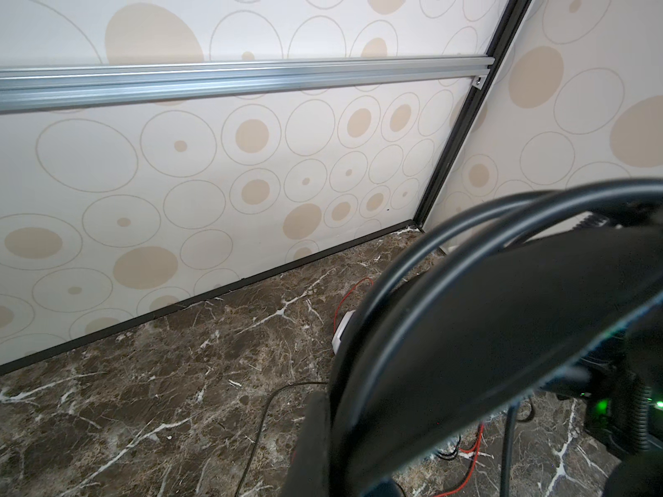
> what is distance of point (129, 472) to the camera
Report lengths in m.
0.426 m.
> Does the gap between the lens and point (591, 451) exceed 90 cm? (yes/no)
No.
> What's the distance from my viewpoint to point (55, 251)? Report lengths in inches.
17.3 in.
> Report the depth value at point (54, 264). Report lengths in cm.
45.2 cm.
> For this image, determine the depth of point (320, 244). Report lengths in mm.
773 mm.
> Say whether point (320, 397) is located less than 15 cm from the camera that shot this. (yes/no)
Yes.
